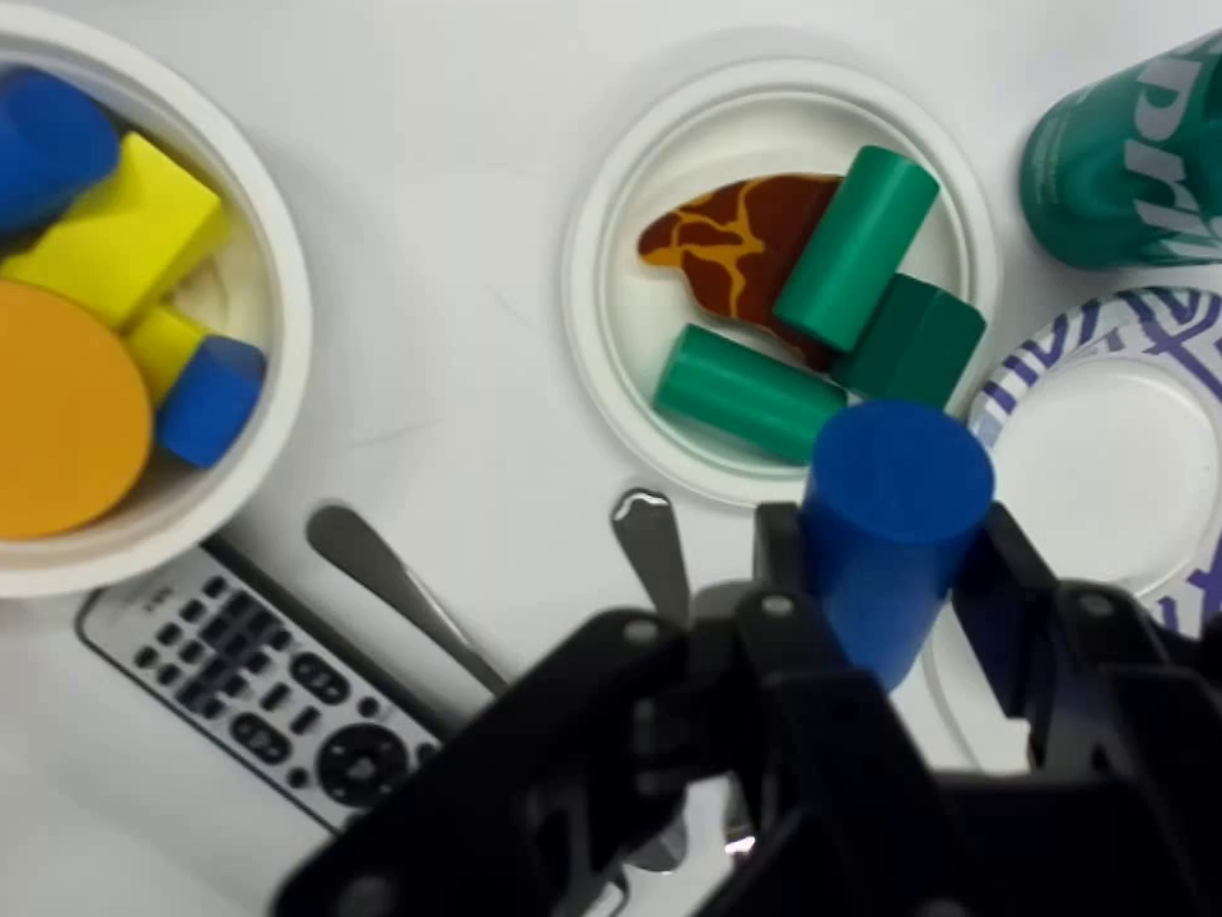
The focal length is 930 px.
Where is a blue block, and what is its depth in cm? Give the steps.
Position in the image: (896, 479)
Opposite edges: (803, 498), (955, 570)
Span in pixels = √((955 - 803)² + (570 - 498)²) = 168 px
Real span ≈ 2.7 cm
Distance from the camera = focal length × real span / span in pixels = 930 × 2.7 / 168 = 14.9 cm
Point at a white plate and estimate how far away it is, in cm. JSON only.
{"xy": [623, 306], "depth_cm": 32.3}
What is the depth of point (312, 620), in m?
0.310
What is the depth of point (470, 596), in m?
0.333
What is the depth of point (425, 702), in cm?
33.4
